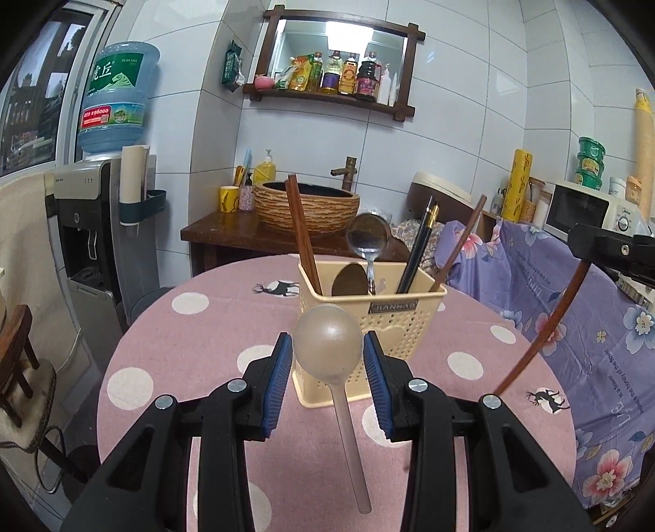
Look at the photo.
Am I right that pixel x=170, y=334 is closer to the camera than pixel x=423, y=152, or not?

yes

Depth estimate for pixel x=148, y=309, please. Answer in a sentence.

Pixel x=148, y=309 lies at roughly 35.1cm from the camera.

How far from pixel x=529, y=164 is pixel x=423, y=152? Answer in a sentence.

Pixel x=423, y=152 and pixel x=529, y=164 sit about 53.8cm from each other.

Quick one: depth of pixel x=529, y=164? Answer in a sentence.

The distance between the lens and pixel x=529, y=164 is 79.7cm.

Given 8.9cm, is pixel x=353, y=327 nearer the camera than that?

no

How far off is pixel x=148, y=309 from pixel x=466, y=190? Answer in a sentence.

Between pixel x=466, y=190 and pixel x=148, y=309, the distance is 135.2cm.

